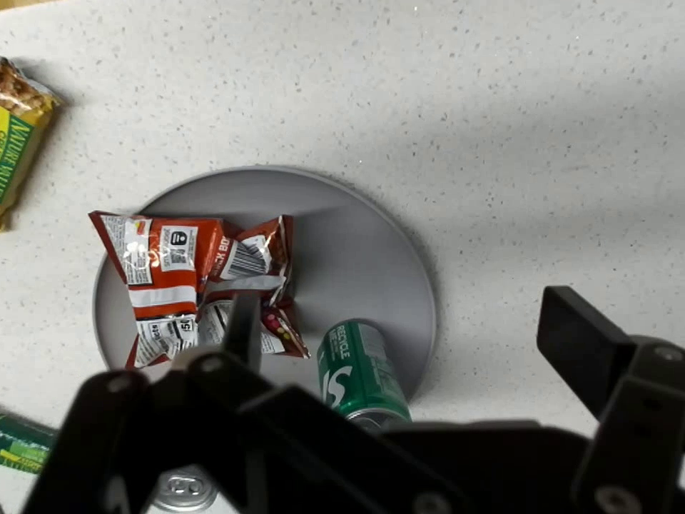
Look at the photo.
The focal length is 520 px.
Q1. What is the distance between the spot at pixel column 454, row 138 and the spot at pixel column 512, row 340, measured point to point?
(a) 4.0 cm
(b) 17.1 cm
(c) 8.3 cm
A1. (b)

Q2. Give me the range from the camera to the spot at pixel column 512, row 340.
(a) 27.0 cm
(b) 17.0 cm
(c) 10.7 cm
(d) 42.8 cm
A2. (d)

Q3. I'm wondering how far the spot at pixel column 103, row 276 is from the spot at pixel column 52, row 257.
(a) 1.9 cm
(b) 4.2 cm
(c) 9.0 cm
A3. (b)

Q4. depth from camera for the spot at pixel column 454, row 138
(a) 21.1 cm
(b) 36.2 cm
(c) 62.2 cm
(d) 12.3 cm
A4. (b)

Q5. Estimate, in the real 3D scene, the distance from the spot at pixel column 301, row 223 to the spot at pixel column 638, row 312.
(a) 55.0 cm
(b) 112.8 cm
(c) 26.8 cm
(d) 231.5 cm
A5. (c)

